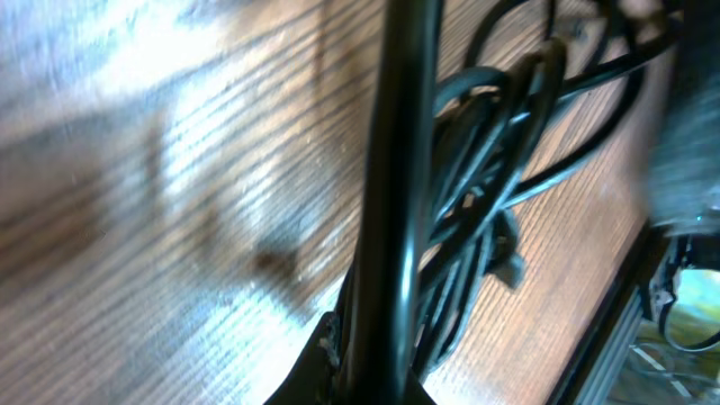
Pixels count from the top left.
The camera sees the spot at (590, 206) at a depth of 304 mm.
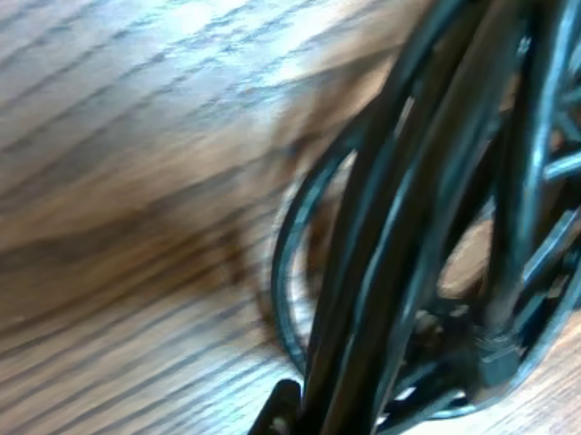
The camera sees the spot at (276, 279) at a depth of 124 mm.
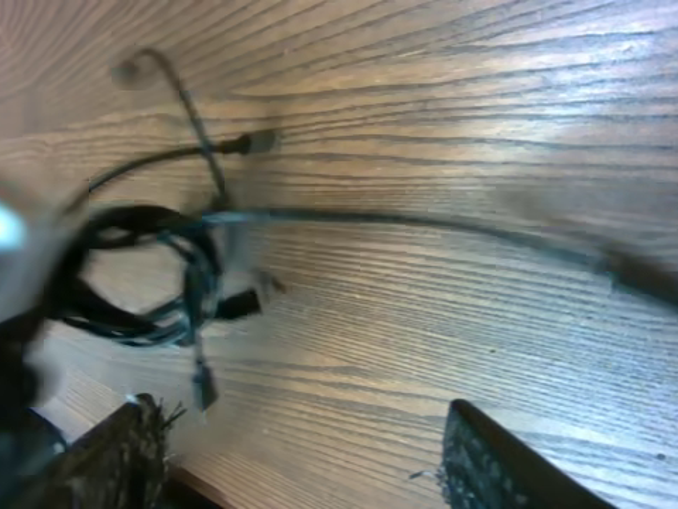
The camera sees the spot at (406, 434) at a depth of 266 mm.
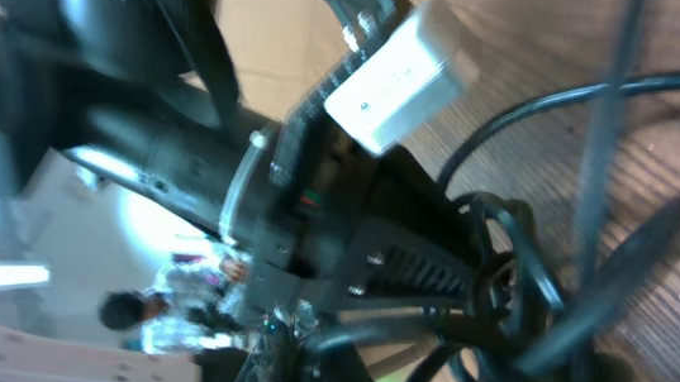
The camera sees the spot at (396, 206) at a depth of 162 mm.
